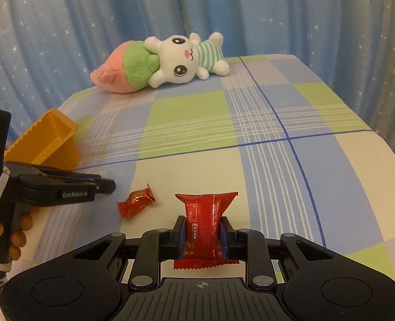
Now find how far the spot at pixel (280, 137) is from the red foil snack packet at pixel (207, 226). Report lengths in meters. ~0.199 meters
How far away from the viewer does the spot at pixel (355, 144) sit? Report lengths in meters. ~0.233 meters
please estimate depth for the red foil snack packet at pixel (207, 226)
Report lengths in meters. ~0.127 meters
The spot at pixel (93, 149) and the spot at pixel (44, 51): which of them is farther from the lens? the spot at pixel (44, 51)
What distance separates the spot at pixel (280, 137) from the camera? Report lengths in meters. ~0.274 meters
